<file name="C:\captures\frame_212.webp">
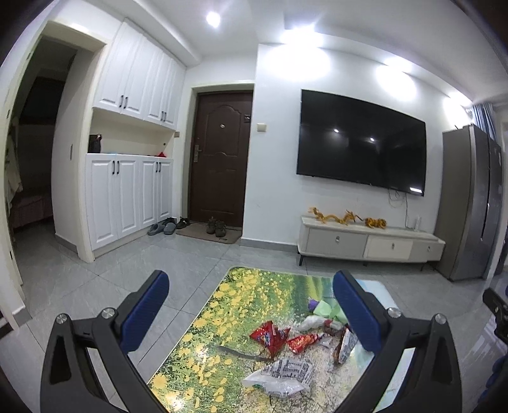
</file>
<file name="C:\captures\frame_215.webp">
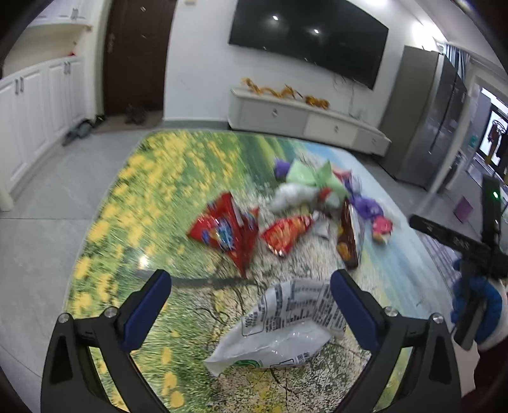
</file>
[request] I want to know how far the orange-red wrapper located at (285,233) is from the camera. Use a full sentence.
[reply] As far as I can tell, the orange-red wrapper located at (285,233) is 0.23 metres from the camera.
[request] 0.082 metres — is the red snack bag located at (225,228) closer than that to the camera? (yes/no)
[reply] no
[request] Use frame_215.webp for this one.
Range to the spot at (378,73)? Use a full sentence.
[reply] Measured from the camera, the spot at (378,73) is 1.35 metres away.
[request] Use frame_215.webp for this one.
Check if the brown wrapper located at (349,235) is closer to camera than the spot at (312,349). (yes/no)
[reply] no
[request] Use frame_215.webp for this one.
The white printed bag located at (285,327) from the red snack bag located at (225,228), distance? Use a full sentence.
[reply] The real-world distance between the white printed bag located at (285,327) and the red snack bag located at (225,228) is approximately 0.11 metres.
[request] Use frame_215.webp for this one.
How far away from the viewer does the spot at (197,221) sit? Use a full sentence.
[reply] In camera coordinates, the spot at (197,221) has a depth of 0.21 metres.
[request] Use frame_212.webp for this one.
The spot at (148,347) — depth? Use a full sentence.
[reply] The scene depth at the spot at (148,347) is 0.68 metres.
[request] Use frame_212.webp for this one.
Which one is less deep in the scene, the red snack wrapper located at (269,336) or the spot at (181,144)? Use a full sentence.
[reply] When the red snack wrapper located at (269,336) and the spot at (181,144) are compared by distance to the camera, the closer is the red snack wrapper located at (269,336).
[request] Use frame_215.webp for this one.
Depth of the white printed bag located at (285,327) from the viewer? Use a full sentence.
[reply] Relative to the camera, the white printed bag located at (285,327) sits at a depth of 0.13 metres.
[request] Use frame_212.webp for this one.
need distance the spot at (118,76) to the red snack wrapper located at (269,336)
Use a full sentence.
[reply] A straight line from the spot at (118,76) to the red snack wrapper located at (269,336) would be 2.19 metres long.
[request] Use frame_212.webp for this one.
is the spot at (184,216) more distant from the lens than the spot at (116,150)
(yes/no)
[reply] yes
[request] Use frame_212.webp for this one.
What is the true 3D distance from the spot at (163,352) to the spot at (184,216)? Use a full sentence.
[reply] The segment joining the spot at (163,352) and the spot at (184,216) has a length of 2.22 metres.
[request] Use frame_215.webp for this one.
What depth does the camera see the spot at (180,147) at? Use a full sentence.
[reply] The estimated depth of the spot at (180,147) from the camera is 0.37 metres.
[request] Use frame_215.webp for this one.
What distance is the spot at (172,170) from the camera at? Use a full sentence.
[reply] In camera coordinates, the spot at (172,170) has a depth of 0.30 metres.
